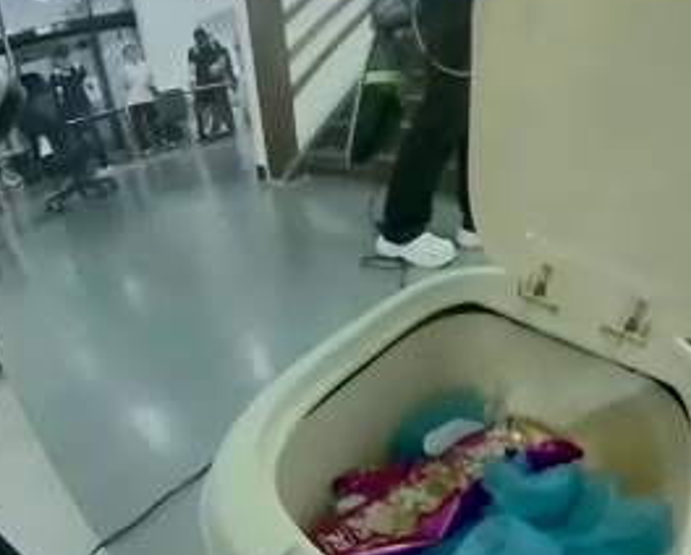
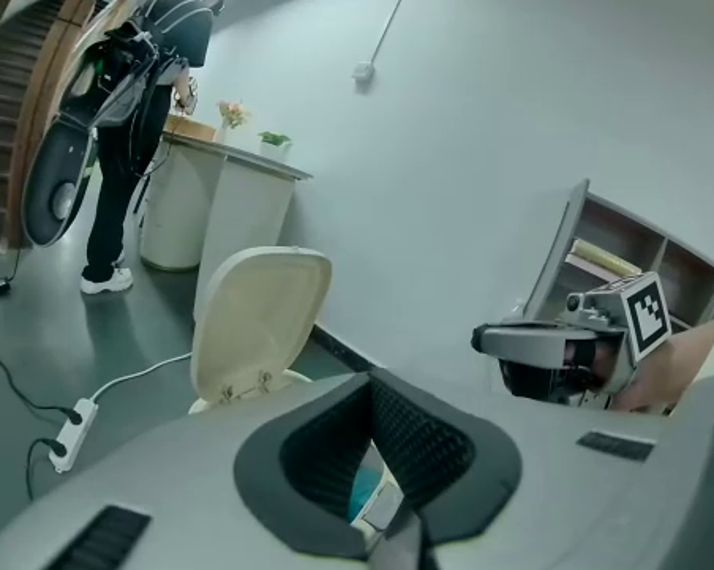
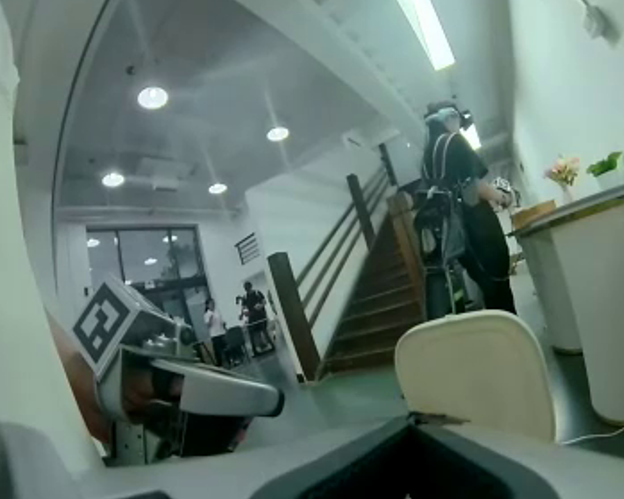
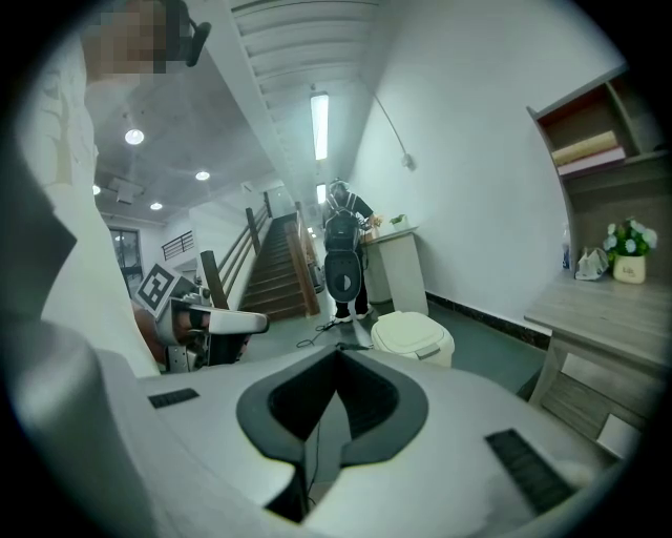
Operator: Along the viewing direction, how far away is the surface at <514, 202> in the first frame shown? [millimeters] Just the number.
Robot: 274
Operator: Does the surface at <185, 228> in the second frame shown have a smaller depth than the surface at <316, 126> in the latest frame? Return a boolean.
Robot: true
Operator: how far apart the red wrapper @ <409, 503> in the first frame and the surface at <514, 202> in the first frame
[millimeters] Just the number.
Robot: 216
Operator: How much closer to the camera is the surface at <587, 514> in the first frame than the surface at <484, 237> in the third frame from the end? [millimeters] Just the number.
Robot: 601
